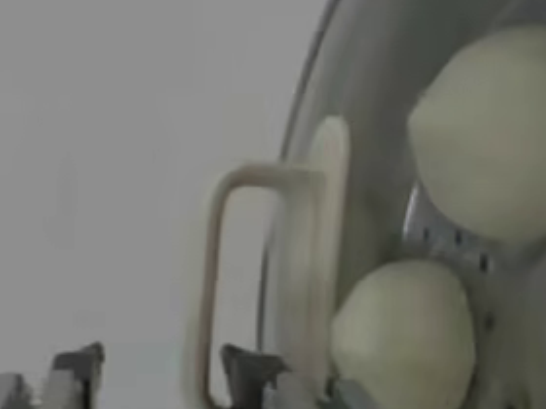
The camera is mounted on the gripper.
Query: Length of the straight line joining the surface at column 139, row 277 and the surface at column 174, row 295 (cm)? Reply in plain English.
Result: The distance is about 3.3 centimetres.
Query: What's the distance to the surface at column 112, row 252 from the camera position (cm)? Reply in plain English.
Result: I'd say 52.8 centimetres.
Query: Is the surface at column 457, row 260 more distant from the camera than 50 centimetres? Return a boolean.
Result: False
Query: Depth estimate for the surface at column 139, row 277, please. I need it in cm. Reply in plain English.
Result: I'd say 53.3 centimetres.
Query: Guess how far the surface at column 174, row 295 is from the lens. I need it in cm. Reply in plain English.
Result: Around 54.0 centimetres.
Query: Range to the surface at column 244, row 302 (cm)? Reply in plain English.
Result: It's roughly 55.8 centimetres from the lens.
